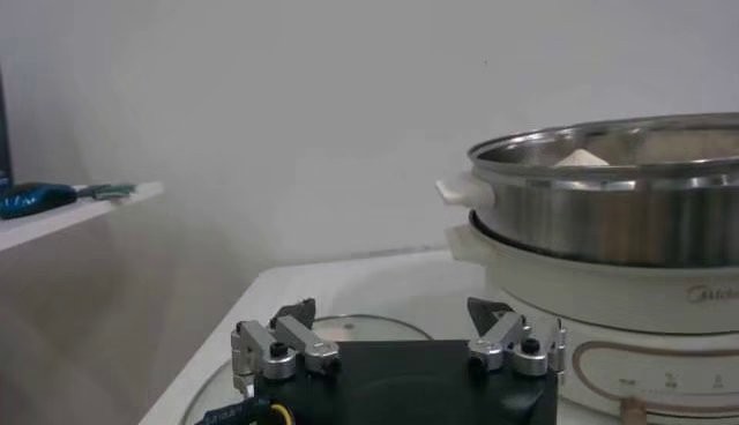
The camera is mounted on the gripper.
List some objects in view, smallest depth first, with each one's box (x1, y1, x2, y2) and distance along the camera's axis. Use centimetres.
- stainless steel steamer pot: [438, 113, 739, 268], 24.5 cm
- white electric cooker: [447, 225, 739, 425], 27.7 cm

